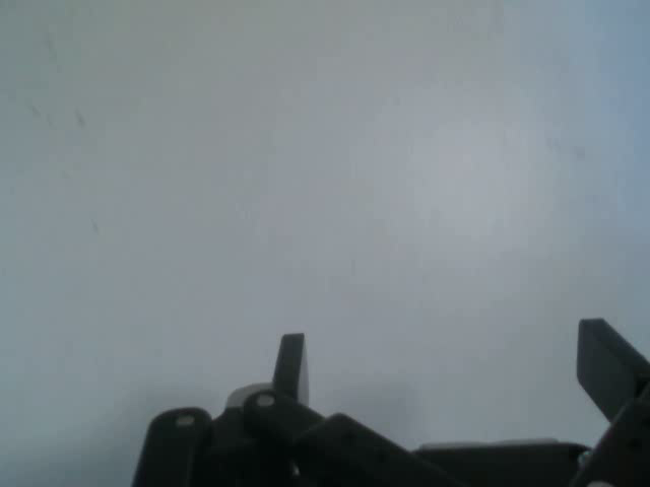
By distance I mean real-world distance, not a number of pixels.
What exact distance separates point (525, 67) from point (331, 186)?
0.485 ft

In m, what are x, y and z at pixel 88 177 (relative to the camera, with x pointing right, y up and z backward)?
(-0.136, 0.038, -0.356)

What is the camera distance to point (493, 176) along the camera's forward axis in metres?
0.385

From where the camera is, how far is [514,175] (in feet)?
1.266

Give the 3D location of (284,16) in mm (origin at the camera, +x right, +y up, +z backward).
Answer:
(-25, 139, -379)

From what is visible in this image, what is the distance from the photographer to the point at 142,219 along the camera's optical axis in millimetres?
357

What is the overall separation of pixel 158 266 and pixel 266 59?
0.462ft

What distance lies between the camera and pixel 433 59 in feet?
1.275

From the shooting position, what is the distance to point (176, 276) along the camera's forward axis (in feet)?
1.164

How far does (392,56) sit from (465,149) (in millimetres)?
74

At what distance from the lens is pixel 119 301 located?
0.350 metres

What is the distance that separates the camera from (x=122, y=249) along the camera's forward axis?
35.4cm

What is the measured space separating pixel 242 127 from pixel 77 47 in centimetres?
10.5

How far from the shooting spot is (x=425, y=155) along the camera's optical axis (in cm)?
38.1

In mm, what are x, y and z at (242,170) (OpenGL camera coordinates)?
(-50, 43, -367)

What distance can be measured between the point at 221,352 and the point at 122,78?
17.1cm

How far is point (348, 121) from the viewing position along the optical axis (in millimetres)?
378

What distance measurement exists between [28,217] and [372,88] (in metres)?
0.215
